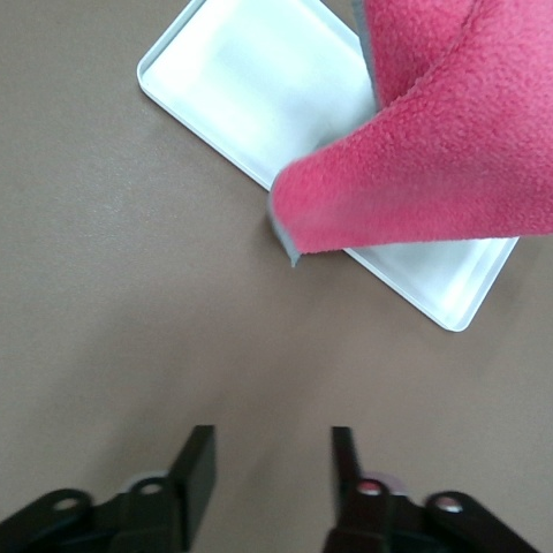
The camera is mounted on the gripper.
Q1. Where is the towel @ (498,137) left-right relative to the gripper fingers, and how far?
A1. right: 7.1 cm

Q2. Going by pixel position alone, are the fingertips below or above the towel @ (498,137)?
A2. below

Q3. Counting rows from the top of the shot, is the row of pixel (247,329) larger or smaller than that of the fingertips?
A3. smaller

